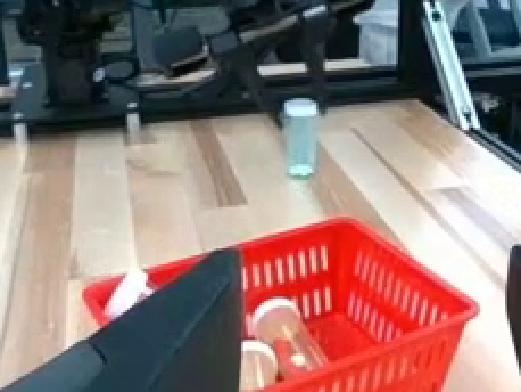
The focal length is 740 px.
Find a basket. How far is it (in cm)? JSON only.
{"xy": [383, 308], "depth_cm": 38.9}
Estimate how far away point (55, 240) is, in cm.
51.4
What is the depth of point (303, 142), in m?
0.61
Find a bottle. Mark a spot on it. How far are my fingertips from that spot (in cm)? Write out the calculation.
Where the fingertips would meet: pixel (383, 283), depth ≈ 11.0 cm
Bottle: pixel (301, 110), depth ≈ 59.9 cm
Forward = object depth - fingertip depth = 59.9 - 11.0 = 48.9 cm
Right of the fingertips ≈ -2.1 cm
Down from the fingertips ≈ -5.4 cm
Distance = sqrt(forward^2 + right^2 + down^2) = sqrt(48.9^2 + (-2.1)^2 + (-5.4)^2) = 49.2 cm
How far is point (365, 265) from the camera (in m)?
0.40
